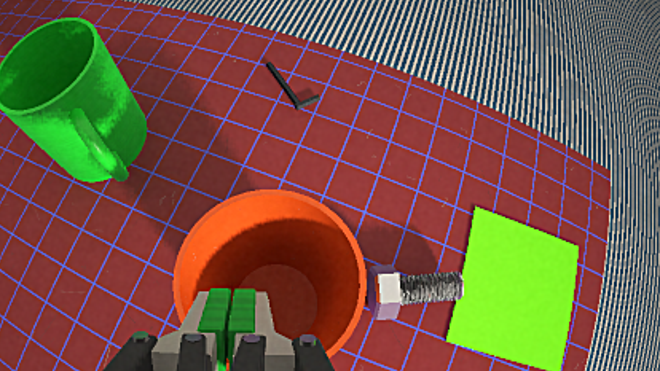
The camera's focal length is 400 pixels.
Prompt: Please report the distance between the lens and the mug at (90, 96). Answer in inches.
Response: 8.5 inches

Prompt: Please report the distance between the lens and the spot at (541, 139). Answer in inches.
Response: 13.3 inches

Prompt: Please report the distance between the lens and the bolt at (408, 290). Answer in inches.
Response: 9.8 inches

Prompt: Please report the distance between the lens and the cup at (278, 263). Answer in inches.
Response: 10.5 inches

